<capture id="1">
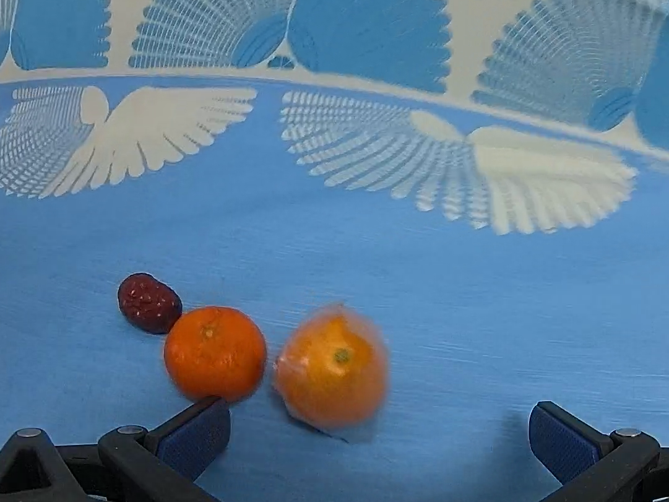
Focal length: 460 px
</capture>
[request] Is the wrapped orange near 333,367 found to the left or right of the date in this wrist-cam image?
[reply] right
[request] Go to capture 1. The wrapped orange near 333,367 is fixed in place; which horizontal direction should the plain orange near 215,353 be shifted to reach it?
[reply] right
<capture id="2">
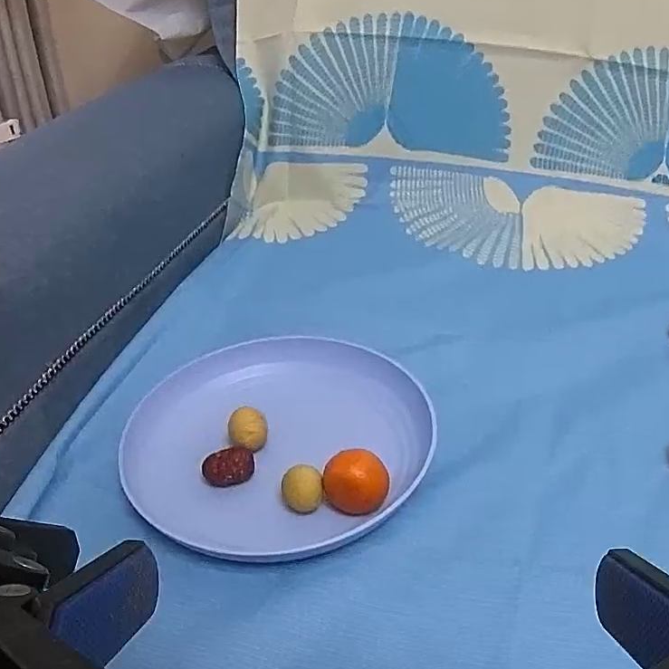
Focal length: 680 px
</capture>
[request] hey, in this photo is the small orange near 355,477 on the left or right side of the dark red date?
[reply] right
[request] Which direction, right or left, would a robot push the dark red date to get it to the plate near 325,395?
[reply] right
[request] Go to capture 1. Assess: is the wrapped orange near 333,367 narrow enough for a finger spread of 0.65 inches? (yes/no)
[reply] no
